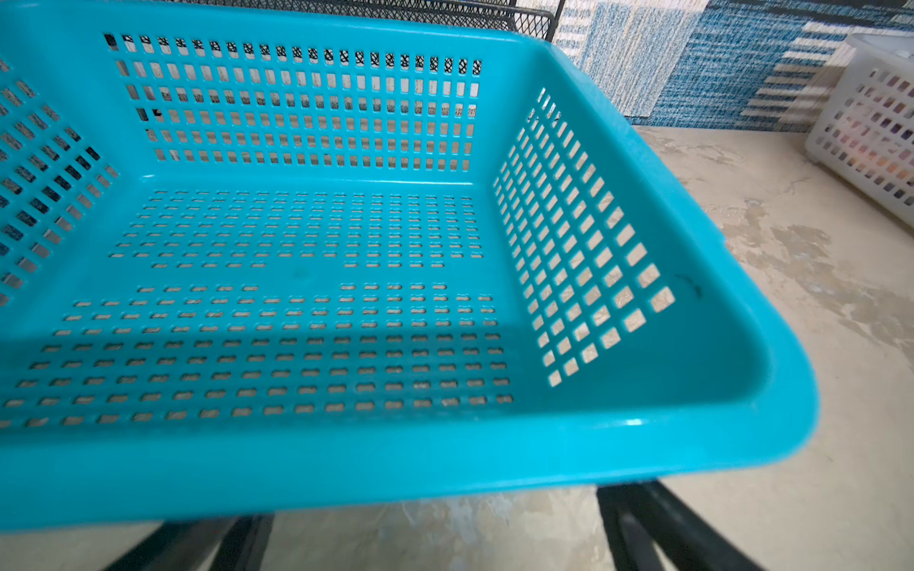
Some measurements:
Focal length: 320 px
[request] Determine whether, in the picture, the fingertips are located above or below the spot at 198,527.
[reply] above
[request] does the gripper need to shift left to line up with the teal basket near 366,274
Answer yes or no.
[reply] yes
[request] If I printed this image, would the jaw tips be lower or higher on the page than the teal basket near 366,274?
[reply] lower
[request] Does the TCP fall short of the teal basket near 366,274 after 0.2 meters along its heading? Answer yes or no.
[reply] no
